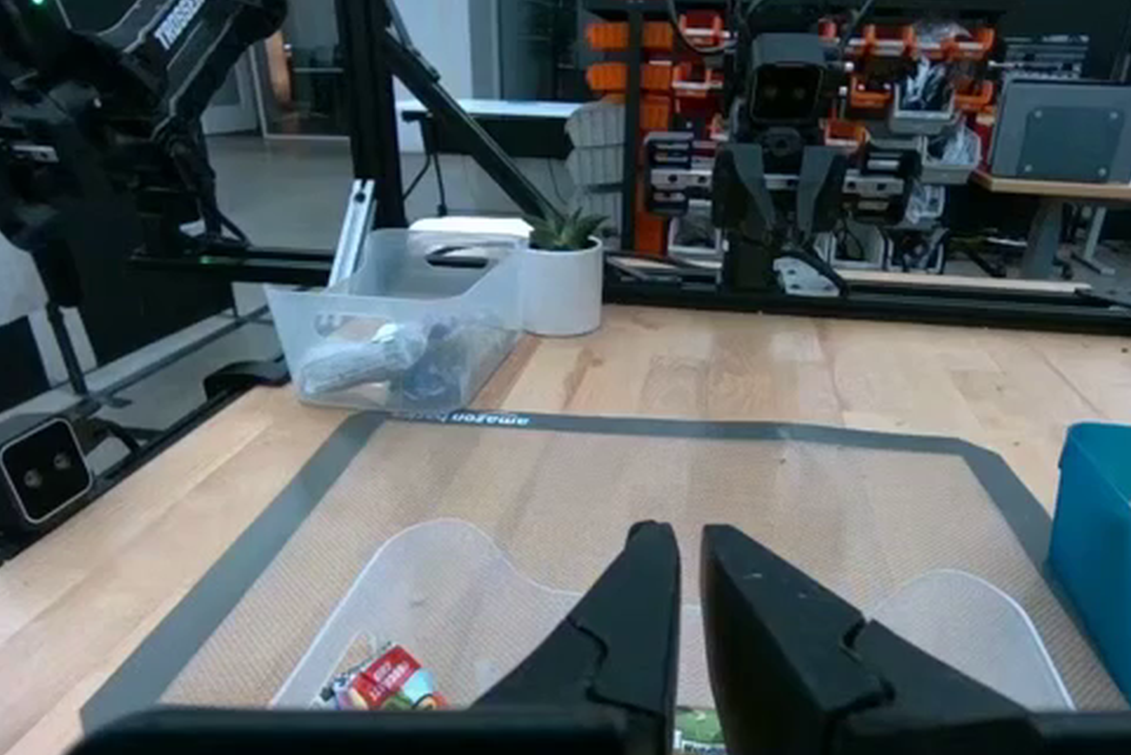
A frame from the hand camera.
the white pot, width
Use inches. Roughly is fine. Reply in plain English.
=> The white pot is roughly 3 inches across.
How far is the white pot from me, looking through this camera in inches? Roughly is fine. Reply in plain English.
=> Looking through the camera, the white pot is about 25 inches away.
